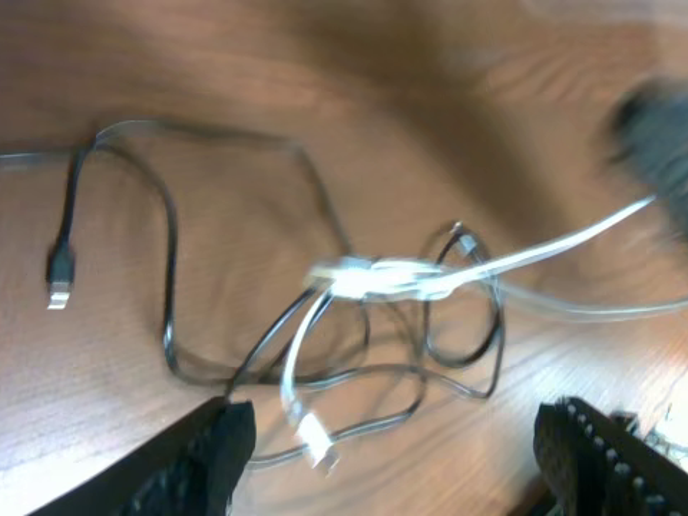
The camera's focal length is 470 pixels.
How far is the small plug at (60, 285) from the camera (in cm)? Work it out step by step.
Real size: about 3.1 cm
Endpoints: (60, 244), (60, 308)
Size in the image = 308 - 244 = 64 px
Depth = focal length * real size / size in the image = 470 * 3.1 / 64 = 22.8 cm
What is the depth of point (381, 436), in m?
0.342
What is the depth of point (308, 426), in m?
0.304
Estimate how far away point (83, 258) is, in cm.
23.0
